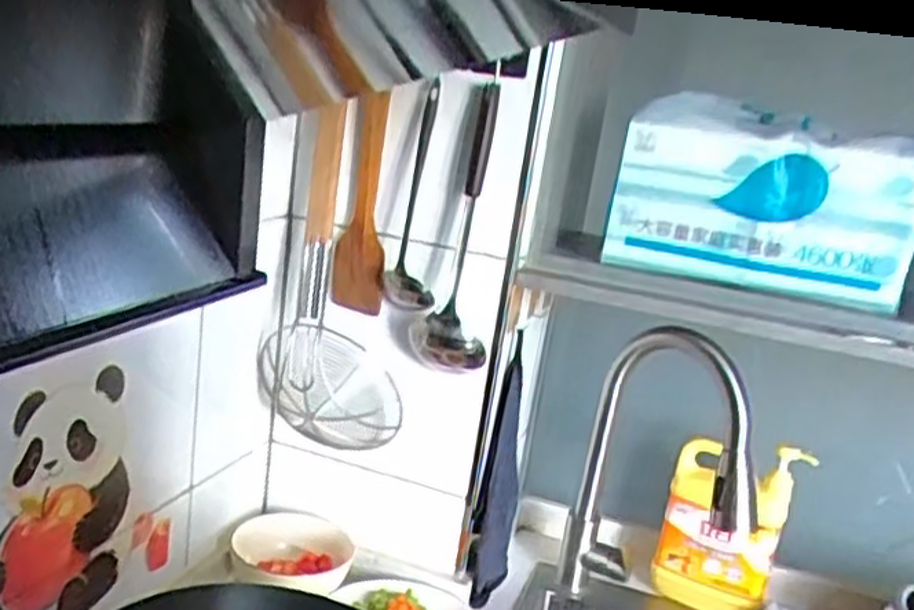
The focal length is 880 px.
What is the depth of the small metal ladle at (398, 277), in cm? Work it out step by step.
Edge pixels: (430, 83), (423, 311)
Actual span ≈ 26.6 cm
Span in pixels = sqrt((430 - 423)^2 + (311 - 83)^2) = 228 px
Distance from the camera = focal length * actual span / span in pixels = 880 * 26.6 / 228 = 102.7 cm
